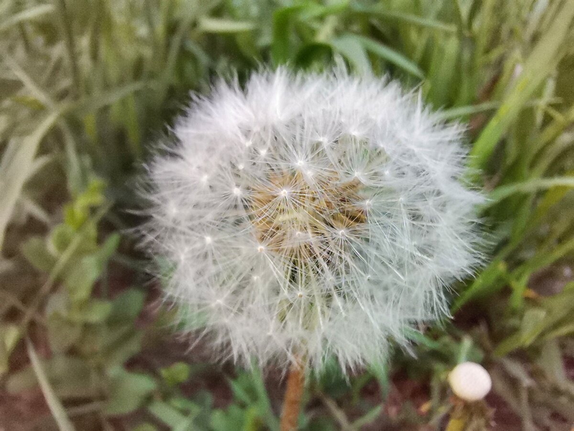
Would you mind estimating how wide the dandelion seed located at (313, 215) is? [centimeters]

4.5 cm

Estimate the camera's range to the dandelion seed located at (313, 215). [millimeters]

82 mm

